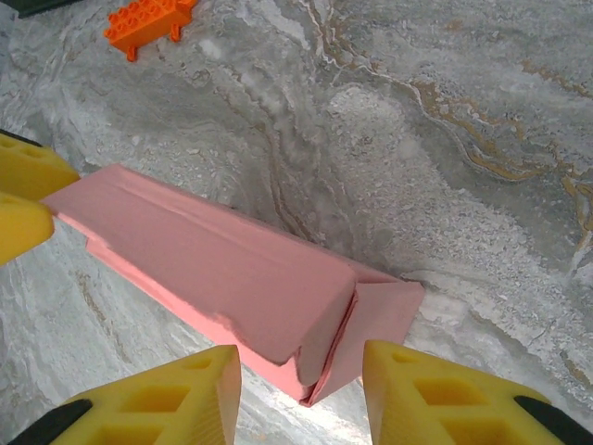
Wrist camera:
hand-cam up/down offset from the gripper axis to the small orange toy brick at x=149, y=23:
Up by 3.8 inches.
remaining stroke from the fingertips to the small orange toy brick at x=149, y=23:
12.1 inches.
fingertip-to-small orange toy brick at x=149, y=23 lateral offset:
Left by 5.4 inches.
